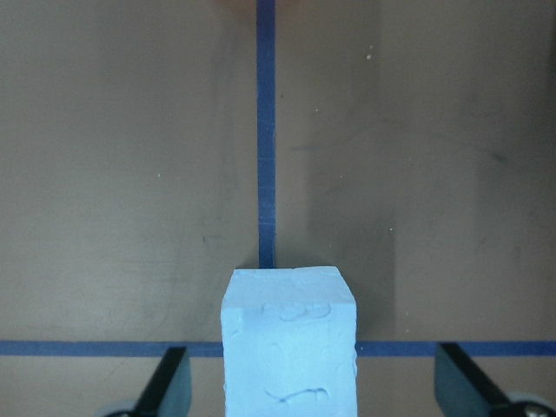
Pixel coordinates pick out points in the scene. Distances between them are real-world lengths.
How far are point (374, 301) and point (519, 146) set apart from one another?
0.391ft

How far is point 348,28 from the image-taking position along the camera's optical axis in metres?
0.217

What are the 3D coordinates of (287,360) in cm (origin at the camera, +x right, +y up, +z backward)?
(0.3, -6.8, -18.1)

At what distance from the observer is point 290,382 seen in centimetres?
18.3

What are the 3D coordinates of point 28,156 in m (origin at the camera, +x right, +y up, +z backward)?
(-0.143, 0.029, -0.228)

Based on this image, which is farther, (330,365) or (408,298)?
(408,298)

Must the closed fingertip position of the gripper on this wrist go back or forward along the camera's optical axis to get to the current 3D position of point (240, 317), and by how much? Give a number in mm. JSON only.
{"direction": "forward", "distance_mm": 19}

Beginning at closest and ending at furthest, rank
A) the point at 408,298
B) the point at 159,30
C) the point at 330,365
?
the point at 330,365 < the point at 159,30 < the point at 408,298

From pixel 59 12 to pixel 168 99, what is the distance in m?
0.074

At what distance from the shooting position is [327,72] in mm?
220

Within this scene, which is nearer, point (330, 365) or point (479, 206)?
point (330, 365)

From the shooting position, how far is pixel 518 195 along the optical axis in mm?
229

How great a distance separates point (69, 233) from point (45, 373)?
90mm

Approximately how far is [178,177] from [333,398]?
0.459 feet

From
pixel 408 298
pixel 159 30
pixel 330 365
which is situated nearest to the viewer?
pixel 330 365

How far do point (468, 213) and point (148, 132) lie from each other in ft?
0.612

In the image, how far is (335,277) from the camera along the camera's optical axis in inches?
8.37

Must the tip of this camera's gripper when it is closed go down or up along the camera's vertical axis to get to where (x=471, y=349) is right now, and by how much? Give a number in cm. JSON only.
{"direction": "down", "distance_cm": 2.7}

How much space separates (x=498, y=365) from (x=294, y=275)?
141 millimetres

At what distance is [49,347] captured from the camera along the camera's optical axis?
24.4cm

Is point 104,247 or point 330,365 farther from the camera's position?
point 104,247

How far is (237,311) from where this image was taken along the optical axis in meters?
0.178

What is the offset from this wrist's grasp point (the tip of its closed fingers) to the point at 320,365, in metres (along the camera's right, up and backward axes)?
(0.006, -0.013, -0.022)

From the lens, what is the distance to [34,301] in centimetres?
24.0

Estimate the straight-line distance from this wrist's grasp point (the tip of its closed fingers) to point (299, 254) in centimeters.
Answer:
8.1

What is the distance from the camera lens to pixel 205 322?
0.792 feet

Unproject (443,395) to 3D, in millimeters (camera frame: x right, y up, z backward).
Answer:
(56, -64, -138)
